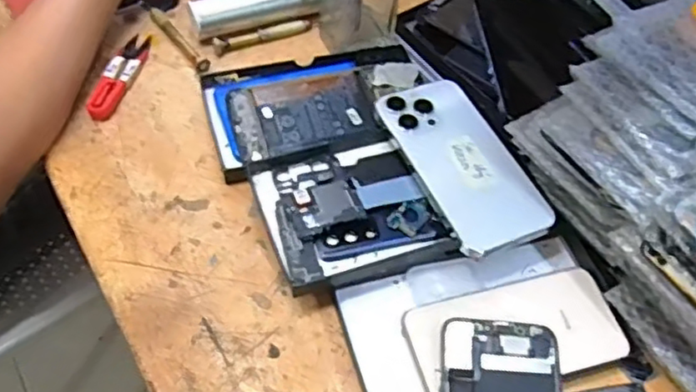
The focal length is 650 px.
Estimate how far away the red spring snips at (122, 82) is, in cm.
53.0
